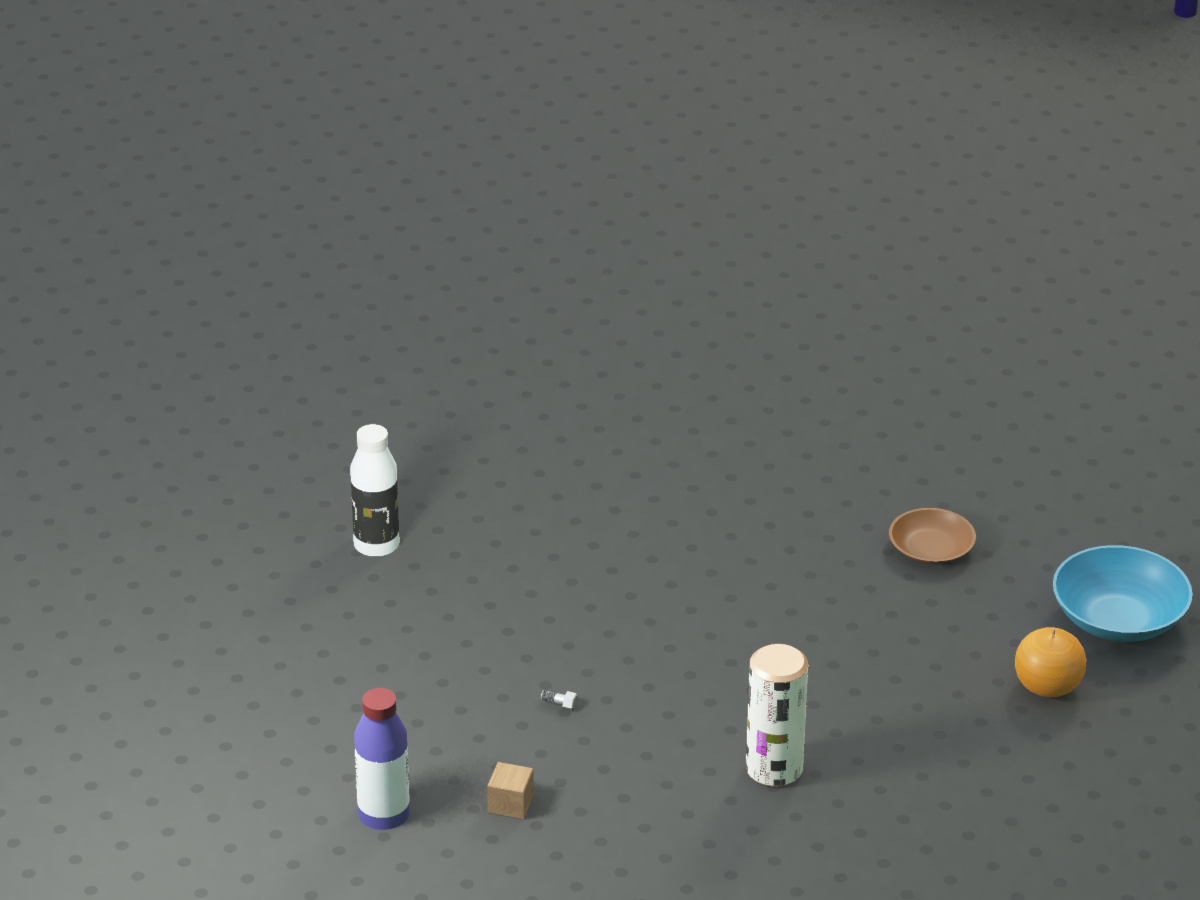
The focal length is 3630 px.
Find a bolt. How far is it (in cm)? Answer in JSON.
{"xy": [561, 699], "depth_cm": 344.2}
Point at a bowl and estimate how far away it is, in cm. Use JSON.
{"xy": [1122, 592], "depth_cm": 358.5}
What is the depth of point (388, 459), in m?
3.579
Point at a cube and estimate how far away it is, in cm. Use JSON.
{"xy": [510, 790], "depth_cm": 330.6}
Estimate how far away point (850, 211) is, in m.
4.143
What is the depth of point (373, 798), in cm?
329.0
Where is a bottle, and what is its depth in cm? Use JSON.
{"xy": [374, 493], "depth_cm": 358.5}
